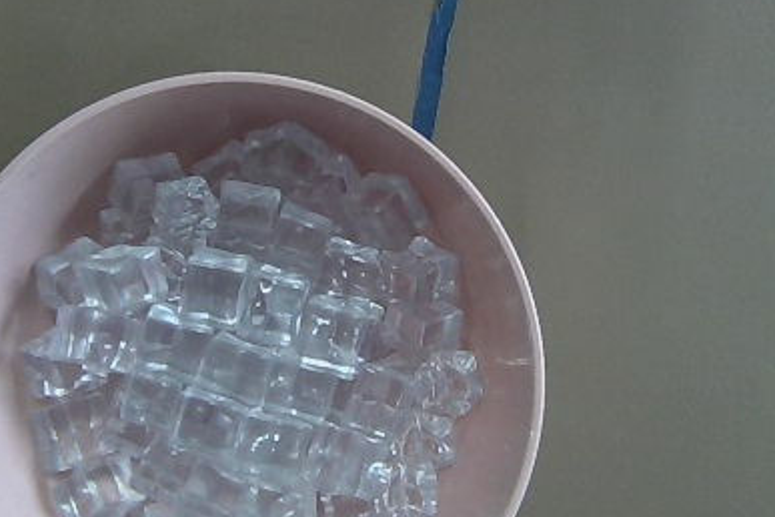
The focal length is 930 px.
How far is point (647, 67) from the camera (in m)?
0.398
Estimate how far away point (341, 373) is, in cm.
33.7
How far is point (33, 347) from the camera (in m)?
0.348
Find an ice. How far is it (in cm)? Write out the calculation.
Location: (219, 287)
Endpoints: (184, 277), (250, 295)
Apparent size = √((250 - 184)² + (295 - 277)²) = 68 px
Actual size ≈ 2.5 cm
Distance = focal length × actual size / apparent size = 930 × 2.5 / 68 = 34.2 cm
